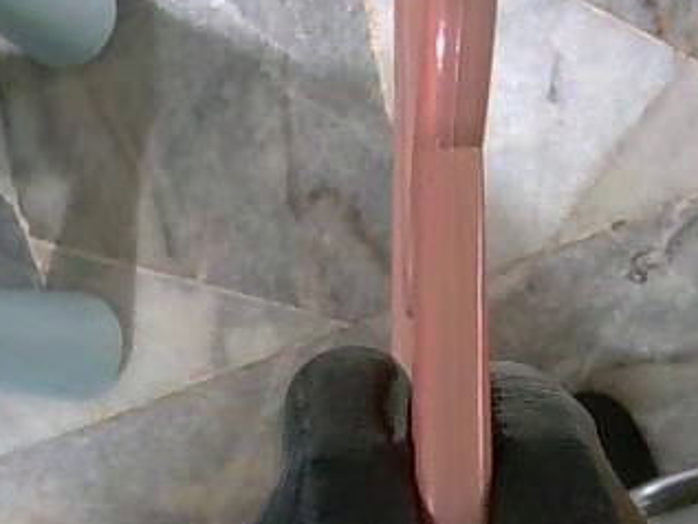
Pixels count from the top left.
[request] Which is nearer to the camera, would you say: the surface at <164, 58> or the surface at <481, 503>?
[reply] the surface at <481, 503>
[request] how far the surface at <188, 71> from the surface at <613, 56>
Roughly is fine.
[reply] about 13 in
[request] What distance separates the surface at <481, 503> from the surface at <124, 27>? Roughly is fine.
[reply] about 29 in
[request] Checking: how far is the surface at <613, 56> from my camera right now? Roughly is fine.
[reply] about 26 in
[request] Tell me the distance from the viewpoint to the surface at <124, 27>. Roughly is fine.
[reply] about 30 in
[request] The surface at <205, 95> closer than 40 in to the lens? (Y/N)
[reply] Y
[request] Quick check: how far is the surface at <120, 309> from the surface at <164, 58>? Roughly is fine.
[reply] about 8 in
[request] Find the distance between the surface at <120, 309> and the camera. Roughly is fine.
[reply] about 29 in
